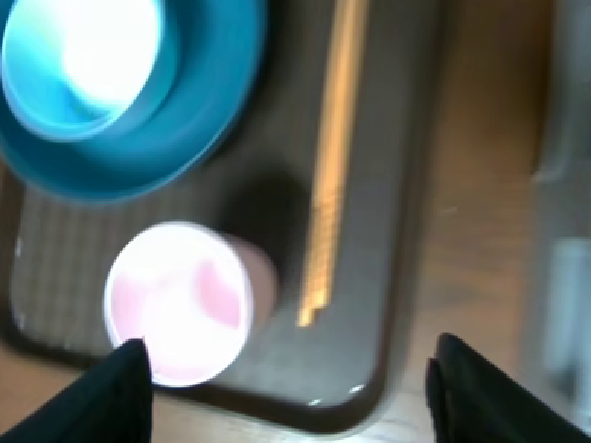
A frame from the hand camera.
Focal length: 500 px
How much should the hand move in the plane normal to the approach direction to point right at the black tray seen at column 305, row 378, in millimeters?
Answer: right 13 millimeters, down 155 millimeters
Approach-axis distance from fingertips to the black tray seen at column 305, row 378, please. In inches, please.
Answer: ~6.2 inches
